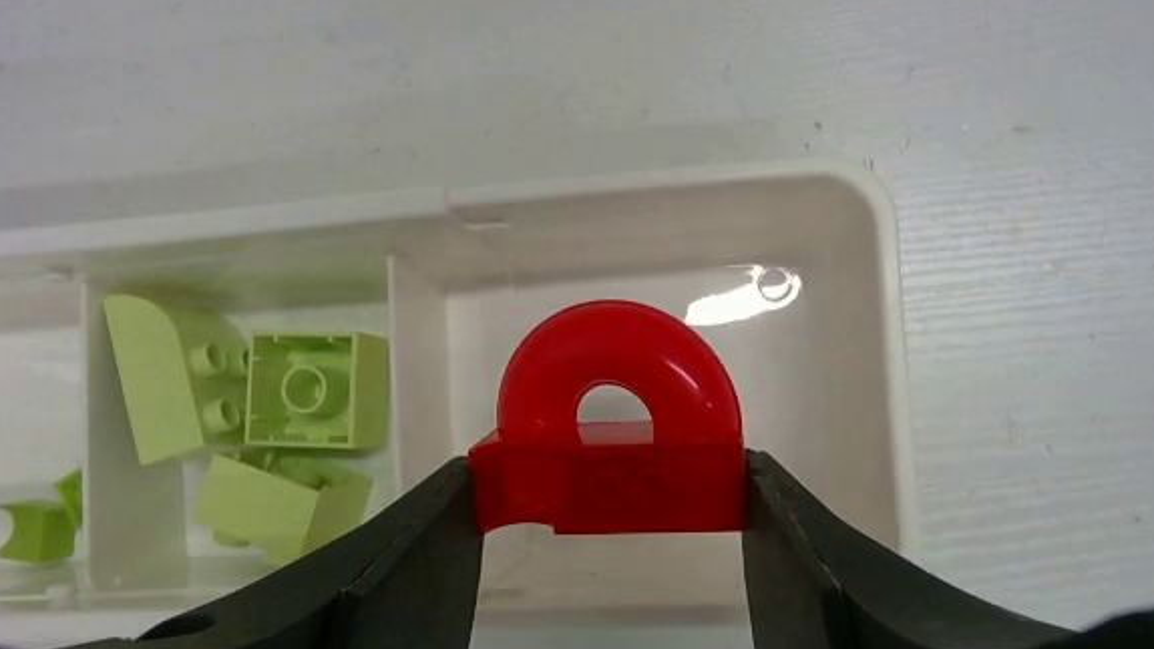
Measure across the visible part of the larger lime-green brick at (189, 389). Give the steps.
Actual size ~ 3.9 cm
Edges: (171, 308), (202, 447)
Size in pixels = sqrt((202 - 171)**2 + (447 - 308)**2) = 142 px
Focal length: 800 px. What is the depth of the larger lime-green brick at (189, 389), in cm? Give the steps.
Distance from the camera = focal length * actual size / size in pixels = 800 * 3.9 / 142 = 22.0 cm
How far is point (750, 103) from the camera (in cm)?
23.2
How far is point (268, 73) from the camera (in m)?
0.250
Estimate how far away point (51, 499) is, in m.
0.247
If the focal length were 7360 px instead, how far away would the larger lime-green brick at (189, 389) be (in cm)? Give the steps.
Distance from the camera = focal length * actual size / size in pixels = 7360 * 3.9 / 142 = 202.1 cm
